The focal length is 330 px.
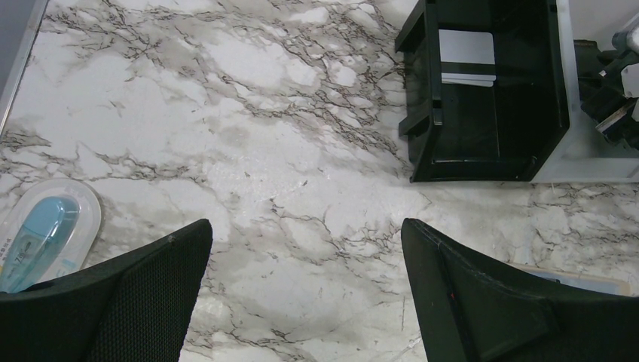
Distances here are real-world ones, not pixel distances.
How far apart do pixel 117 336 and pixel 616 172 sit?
0.412 meters

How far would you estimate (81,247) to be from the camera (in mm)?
285

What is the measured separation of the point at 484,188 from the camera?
1.108ft

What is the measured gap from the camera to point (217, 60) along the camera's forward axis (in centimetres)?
32.0

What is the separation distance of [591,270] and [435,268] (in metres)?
0.346

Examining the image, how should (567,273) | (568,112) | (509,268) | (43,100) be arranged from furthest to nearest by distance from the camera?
(567,273), (43,100), (568,112), (509,268)

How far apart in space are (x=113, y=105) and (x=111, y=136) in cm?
3.0

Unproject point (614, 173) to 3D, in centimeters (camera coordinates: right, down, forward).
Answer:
(28.4, -1.2, 31.4)

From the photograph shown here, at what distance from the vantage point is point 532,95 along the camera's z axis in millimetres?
294

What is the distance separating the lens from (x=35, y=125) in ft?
0.962

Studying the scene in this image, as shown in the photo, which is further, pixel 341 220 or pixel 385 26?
pixel 385 26

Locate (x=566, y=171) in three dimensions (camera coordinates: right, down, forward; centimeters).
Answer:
(23.1, -1.3, 30.6)

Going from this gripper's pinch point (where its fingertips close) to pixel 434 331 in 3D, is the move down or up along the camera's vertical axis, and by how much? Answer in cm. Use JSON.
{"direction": "down", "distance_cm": 3.1}

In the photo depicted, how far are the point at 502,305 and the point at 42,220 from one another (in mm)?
336

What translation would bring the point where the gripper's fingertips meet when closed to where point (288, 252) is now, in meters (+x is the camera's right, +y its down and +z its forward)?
(-0.024, 0.045, 0.158)

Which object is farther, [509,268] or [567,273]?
[567,273]

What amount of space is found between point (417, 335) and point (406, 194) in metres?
0.136

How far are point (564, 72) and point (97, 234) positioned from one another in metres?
0.430

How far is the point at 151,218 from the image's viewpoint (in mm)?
296

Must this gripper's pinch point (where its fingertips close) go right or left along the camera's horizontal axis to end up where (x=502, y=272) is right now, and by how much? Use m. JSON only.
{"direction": "right", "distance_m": 0.054}

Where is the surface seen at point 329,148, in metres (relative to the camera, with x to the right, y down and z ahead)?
(0.007, -0.036, 0.323)

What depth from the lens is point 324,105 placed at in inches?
12.89

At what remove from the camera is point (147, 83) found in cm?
30.9

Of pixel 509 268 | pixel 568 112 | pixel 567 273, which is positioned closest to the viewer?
pixel 509 268

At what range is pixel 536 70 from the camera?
0.291 meters

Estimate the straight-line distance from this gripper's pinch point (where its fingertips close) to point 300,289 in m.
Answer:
0.175

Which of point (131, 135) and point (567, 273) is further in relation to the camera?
point (567, 273)
